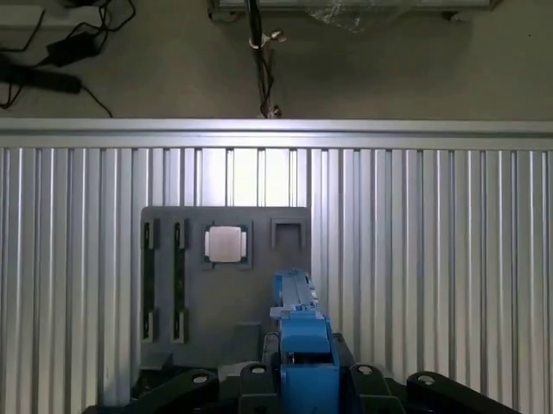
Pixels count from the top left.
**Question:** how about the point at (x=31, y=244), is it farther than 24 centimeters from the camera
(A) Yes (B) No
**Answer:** A

